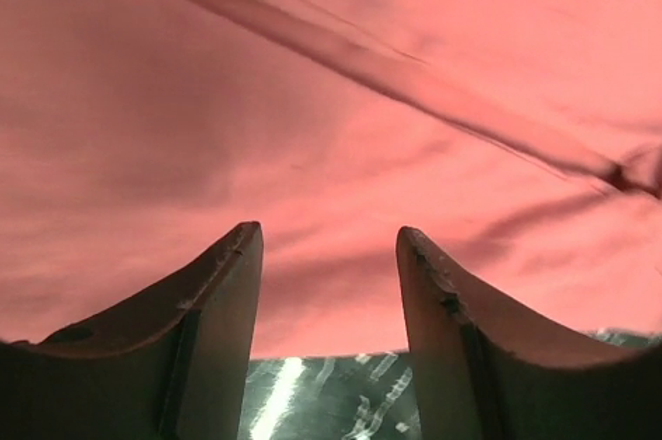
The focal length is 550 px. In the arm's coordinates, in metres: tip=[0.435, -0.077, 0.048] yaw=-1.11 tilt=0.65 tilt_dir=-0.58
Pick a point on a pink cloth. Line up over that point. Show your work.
Pink cloth: pixel (463, 18)
Spot straight below the gripper: (275, 184)
Error right in the picture ≈ 0.067 m
Error up in the picture ≈ 0.043 m
Picture right, in the arm's axes = (cos(yaw), sin(yaw)) = (cos(-1.11), sin(-1.11)) = (0.445, -0.896)
Picture up, in the arm's axes = (-sin(yaw), cos(yaw)) = (0.896, 0.445)
Move = error right * picture right + error up * picture up = 0.067 * (0.445, -0.896) + 0.043 * (0.896, 0.445) = (0.068, -0.041) m
New position = tip + move = (0.435, -0.077) + (0.068, -0.041) = (0.503, -0.118) m
Distance to move = sqrt(0.068^2 + (-0.041)^2) = 0.079 m
Lined up to begin with (within 0.02 m)? 0.079 >= 0.02, so no
